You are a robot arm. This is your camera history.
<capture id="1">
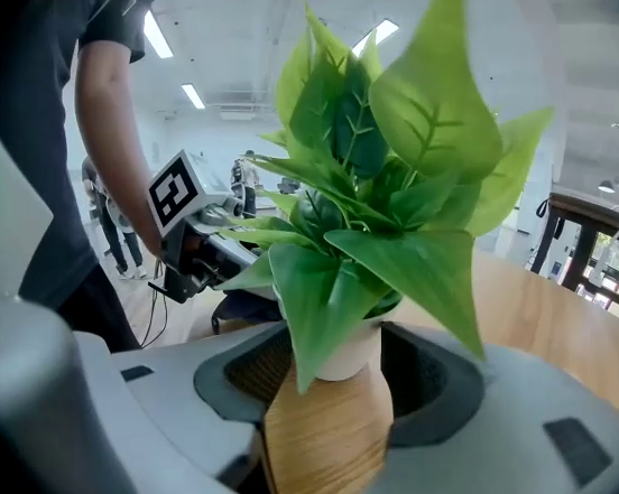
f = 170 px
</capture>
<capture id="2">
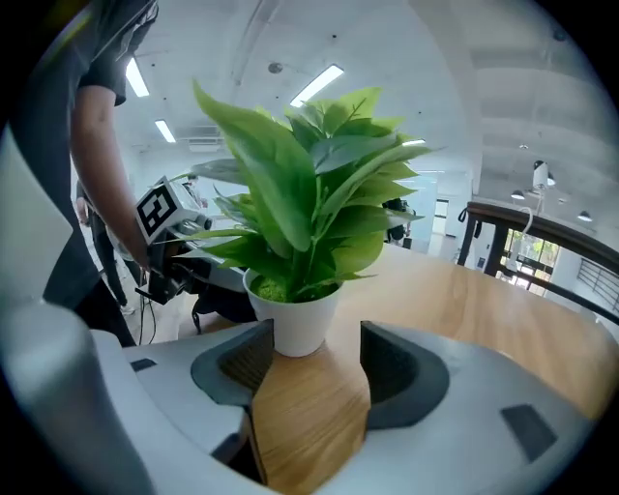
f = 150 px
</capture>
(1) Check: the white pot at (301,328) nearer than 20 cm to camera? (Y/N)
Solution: Y
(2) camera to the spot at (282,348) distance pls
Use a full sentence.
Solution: The spot at (282,348) has a depth from the camera of 16.7 cm.
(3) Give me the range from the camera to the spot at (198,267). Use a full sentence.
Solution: From the viewpoint of this photo, the spot at (198,267) is 16.3 cm away.
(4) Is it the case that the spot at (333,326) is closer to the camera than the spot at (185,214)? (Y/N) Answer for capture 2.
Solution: N
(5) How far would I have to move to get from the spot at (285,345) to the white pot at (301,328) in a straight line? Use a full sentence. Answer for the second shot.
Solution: The 3D distance between the spot at (285,345) and the white pot at (301,328) comes to 4.0 cm.
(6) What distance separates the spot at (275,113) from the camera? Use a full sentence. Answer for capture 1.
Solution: Seen from the camera, the spot at (275,113) lies at a depth of 373.0 cm.
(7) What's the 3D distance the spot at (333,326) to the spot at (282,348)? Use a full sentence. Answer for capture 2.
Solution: As the crow flies, the spot at (333,326) to the spot at (282,348) is 9.4 cm.
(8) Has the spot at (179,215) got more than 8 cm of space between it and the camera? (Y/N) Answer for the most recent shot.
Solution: Y
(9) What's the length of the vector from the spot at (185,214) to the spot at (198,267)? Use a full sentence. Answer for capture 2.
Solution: The distance separating the spot at (185,214) and the spot at (198,267) is roughly 8.5 cm.
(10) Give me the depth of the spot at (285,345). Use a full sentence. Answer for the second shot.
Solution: The camera is separated from the spot at (285,345) by 16.3 cm.
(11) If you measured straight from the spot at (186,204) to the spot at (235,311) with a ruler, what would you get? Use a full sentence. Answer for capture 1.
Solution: The vector from the spot at (186,204) to the spot at (235,311) has a length of 13.4 cm.
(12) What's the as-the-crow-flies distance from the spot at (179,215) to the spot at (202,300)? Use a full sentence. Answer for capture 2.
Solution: A straight line from the spot at (179,215) to the spot at (202,300) would be 12.6 cm long.
